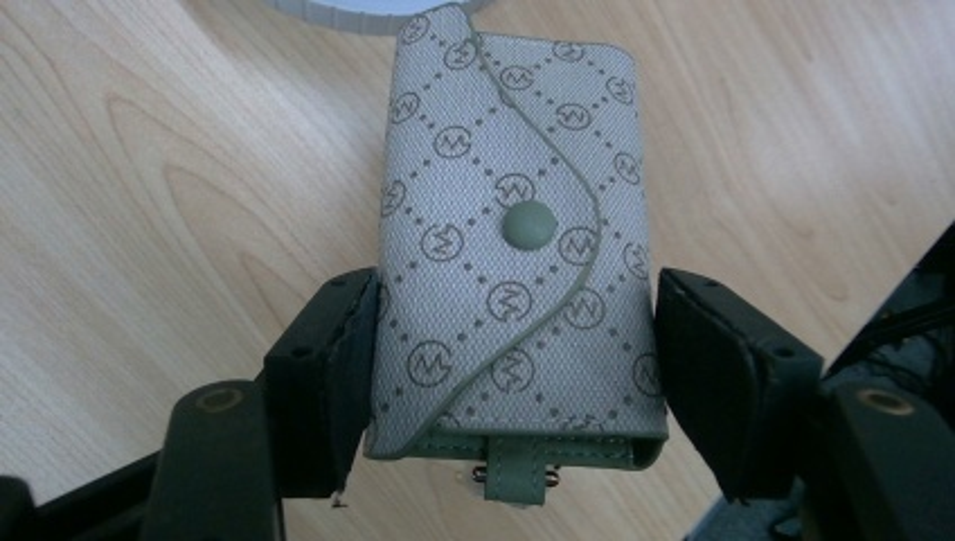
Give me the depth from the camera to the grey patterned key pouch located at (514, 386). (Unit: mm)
83 millimeters
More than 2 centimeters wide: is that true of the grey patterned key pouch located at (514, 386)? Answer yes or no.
Yes
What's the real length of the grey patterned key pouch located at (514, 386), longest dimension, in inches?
3.6 inches
